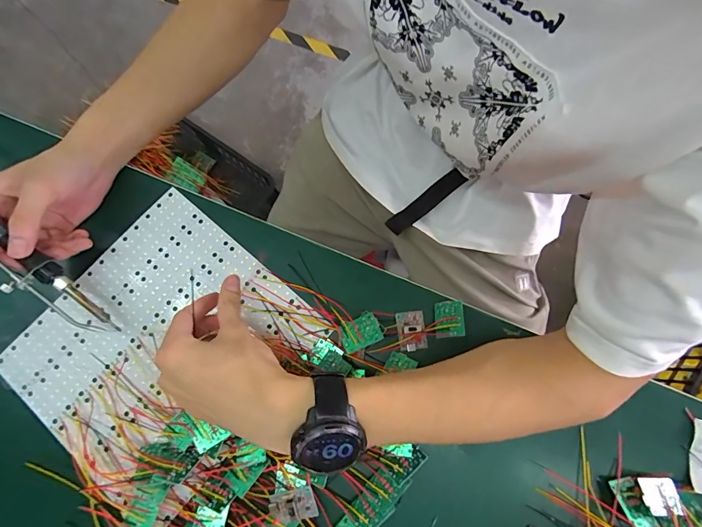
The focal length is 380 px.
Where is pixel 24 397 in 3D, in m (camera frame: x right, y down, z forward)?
(-0.305, 0.125, 0.353)

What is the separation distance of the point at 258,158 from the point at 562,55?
110.0 centimetres

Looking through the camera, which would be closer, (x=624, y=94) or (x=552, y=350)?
(x=624, y=94)

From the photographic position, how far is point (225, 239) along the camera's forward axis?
385 millimetres

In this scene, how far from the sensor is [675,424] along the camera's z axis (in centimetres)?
33.9

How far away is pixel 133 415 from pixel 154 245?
163 millimetres

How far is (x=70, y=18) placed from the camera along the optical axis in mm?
1415

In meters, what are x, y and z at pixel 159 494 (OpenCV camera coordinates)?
(-0.160, 0.193, 0.316)

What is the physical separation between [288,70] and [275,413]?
1305 millimetres

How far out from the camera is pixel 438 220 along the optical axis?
0.501 metres

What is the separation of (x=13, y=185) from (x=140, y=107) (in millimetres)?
136

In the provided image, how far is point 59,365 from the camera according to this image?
14.12 inches

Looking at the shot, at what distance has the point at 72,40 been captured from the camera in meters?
1.401

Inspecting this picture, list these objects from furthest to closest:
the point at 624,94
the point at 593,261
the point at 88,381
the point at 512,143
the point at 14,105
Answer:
1. the point at 14,105
2. the point at 88,381
3. the point at 512,143
4. the point at 593,261
5. the point at 624,94

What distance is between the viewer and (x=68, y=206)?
1.227ft

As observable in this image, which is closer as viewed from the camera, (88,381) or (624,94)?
(624,94)

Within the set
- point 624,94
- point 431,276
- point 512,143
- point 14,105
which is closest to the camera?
point 624,94

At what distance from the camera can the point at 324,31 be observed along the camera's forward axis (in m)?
1.348

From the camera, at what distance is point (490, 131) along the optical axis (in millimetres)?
340

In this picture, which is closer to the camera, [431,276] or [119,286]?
[119,286]

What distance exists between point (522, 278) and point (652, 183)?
0.282 meters

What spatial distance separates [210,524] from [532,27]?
0.450 m

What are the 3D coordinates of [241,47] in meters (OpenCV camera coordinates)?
(-0.125, -0.248, 0.434)
